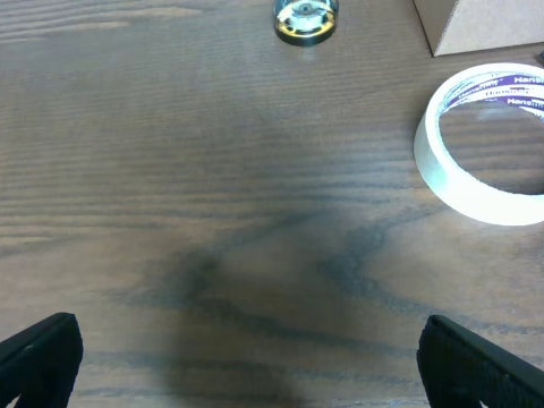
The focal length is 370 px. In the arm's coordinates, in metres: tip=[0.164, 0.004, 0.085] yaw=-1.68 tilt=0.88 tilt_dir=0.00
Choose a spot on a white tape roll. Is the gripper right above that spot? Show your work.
White tape roll: pixel (519, 85)
Going straight down, the gripper lands at: (269, 351)
Offset right in the image: about 0.147 m
Offset up in the image: about 0.141 m
Image right, in the arm's axes = (cos(yaw), sin(yaw)) = (cos(-1.68), sin(-1.68)) = (-0.109, -0.994)
Image up, in the arm's axes = (-sin(yaw), cos(yaw)) = (0.994, -0.109)
Move = offset right * image right + offset up * image up = 0.147 * (-0.109, -0.994) + 0.141 * (0.994, -0.109) = (0.124, -0.161) m
Goal = tip + move = (0.164, 0.004) + (0.124, -0.161) = (0.288, -0.157) m
Distance to move = sqrt(0.124^2 + (-0.161)^2) = 0.203 m
Lined up (within 0.02 m)? 0.203 >= 0.02, so no
